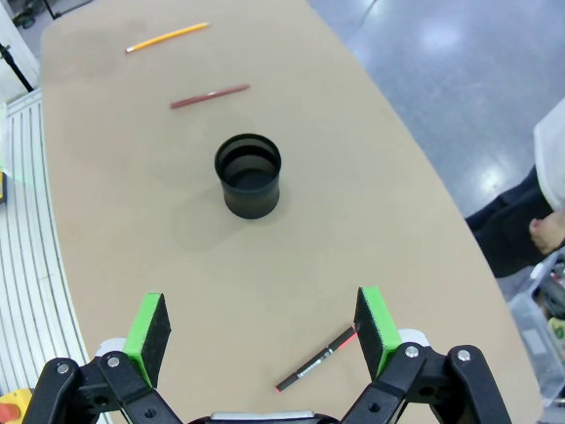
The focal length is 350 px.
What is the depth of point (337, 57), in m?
0.627
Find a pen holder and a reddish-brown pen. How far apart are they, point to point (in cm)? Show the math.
Pen holder: pixel (248, 160), depth ≈ 48.8 cm
Reddish-brown pen: pixel (234, 89), depth ≈ 60.1 cm
Gap across the image ≈ 14.1 cm
Depth gap = 60.1 − 48.8 = 11.3 cm
Total distance = √(gap across the image² + depth gap²) = √(14.1² + 11.3²) = 18.1 cm
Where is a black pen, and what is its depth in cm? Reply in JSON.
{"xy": [293, 379], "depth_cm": 41.3}
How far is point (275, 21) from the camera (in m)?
0.672
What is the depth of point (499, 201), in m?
1.031
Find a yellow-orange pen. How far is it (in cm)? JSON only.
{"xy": [200, 25], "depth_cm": 67.2}
